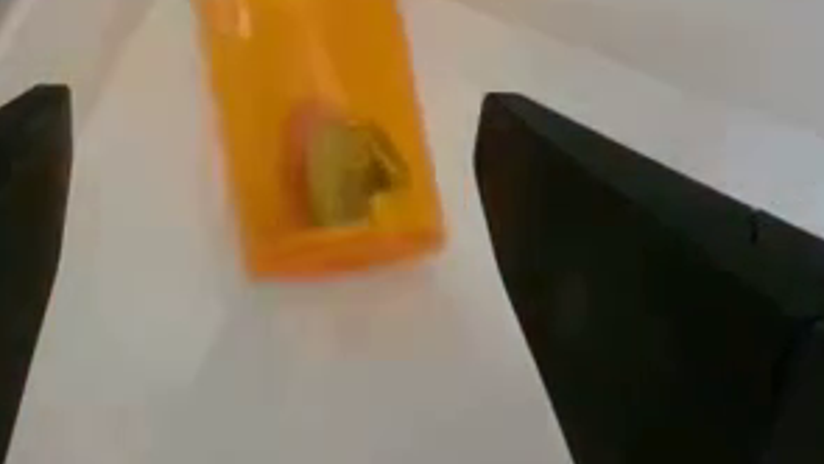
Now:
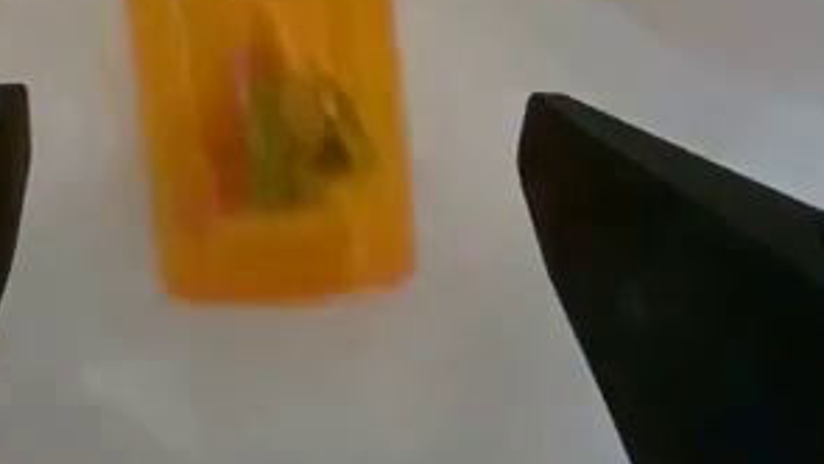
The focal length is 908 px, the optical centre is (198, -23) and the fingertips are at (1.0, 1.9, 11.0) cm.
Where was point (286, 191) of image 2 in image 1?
[343, 209]
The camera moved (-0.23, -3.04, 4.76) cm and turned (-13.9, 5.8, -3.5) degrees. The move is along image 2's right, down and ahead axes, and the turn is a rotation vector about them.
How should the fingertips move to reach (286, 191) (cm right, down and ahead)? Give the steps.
Same point in image 1: (343, 209)
Lens distortion: small
Corrected for the turn = (343, 209) rotated by (13.9, -5.8, 3.5) degrees = (239, -12)
Parallax in y = -12 − 191 = -203 px
Pixels from centre = -12 − (-23) = 11 px
Depth = (focal length × move down − pixels from centre × move ahead) / parallax = (908 × (-3.04) − 11 × 4.76) / (-203) = (-2760.32 − 52.36) / (-203) = -2812.68 / (-203) = 13.9 cm
Right of the camera = (x − centre x) × depth / focal length = (286 − 198) × 13.9 / 908 = 1.3 cm
Down from the camera = (y − centre y) × depth / focal length = (191 − (-23)) × 13.9 / 908 = 3.3 cm
Offset = (right, down, depth) − fingertips = (1.3, 3.3, 13.9) − (1.0, 1.9, 11.0) = (0.3, 1.4, 2.9) cm
Would the fingertips close on that exact spot? no
